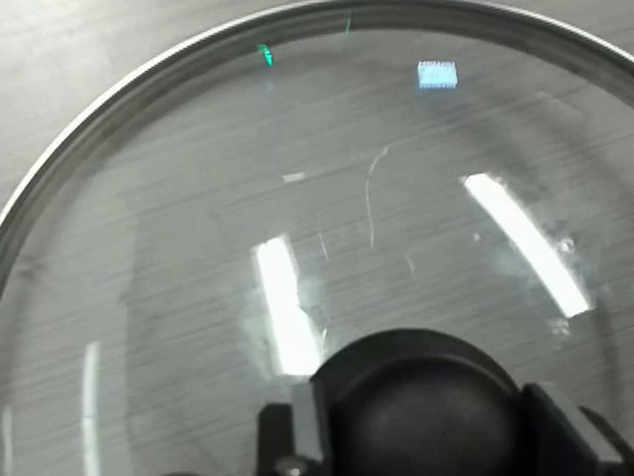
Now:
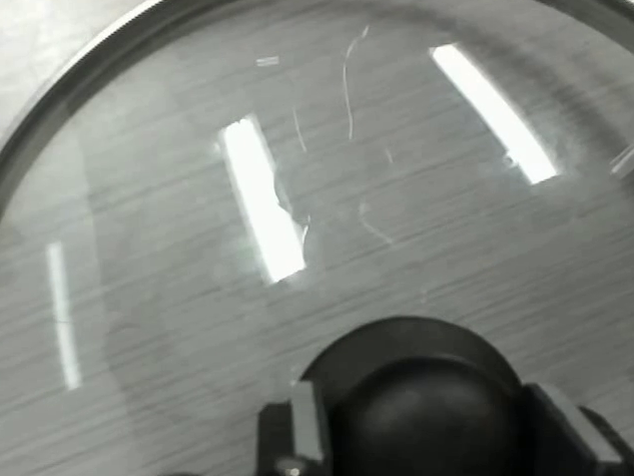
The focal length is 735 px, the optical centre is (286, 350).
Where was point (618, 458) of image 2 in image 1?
on the gripper
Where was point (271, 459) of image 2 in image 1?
on the gripper
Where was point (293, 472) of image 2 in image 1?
on the gripper
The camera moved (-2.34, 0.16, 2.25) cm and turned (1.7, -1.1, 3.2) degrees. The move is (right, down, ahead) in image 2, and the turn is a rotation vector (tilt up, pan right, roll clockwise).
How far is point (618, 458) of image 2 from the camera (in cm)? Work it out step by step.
Same point in image 1: it moves with the camera, so can't triangulate
Estimated depth ≈ 13.1 cm
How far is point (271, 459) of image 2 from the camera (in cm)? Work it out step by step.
Same point in image 1: it moves with the camera, so can't triangulate
Estimated depth ≈ 13.2 cm
